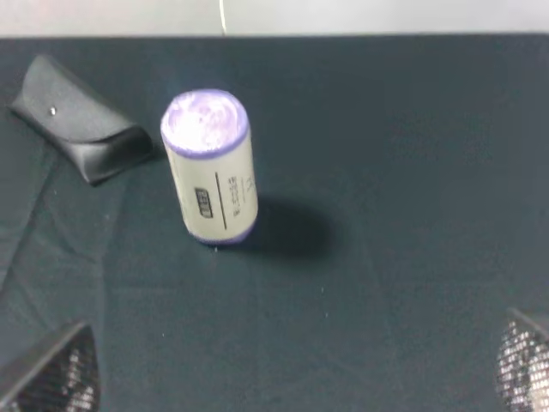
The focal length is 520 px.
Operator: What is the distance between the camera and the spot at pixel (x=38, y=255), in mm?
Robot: 452 millimetres.
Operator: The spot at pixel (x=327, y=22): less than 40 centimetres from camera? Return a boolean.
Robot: False
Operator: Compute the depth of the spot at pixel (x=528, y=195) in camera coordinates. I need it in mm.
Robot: 491 millimetres.
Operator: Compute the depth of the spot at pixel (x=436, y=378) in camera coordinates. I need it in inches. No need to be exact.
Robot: 15 inches.
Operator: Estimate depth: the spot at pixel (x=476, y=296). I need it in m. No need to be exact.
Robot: 0.42 metres.
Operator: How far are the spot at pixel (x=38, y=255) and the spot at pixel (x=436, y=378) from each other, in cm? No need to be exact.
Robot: 34 centimetres.
